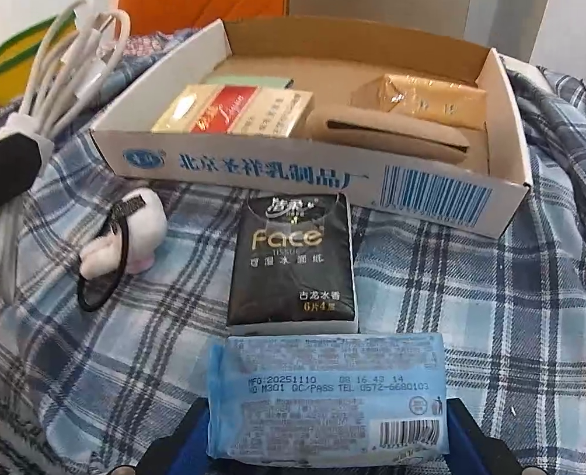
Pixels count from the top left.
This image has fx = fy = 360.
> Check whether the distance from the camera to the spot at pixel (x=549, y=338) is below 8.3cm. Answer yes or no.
no
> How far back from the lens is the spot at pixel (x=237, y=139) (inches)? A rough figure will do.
6in from the camera.
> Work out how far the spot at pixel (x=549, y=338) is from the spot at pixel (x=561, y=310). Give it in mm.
Just about 15mm.
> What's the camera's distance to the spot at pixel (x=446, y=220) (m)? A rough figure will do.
It's roughly 0.16m from the lens.
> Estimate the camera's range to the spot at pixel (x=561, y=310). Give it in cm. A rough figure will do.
Estimated at 13cm.
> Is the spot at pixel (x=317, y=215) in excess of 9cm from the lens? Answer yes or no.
yes
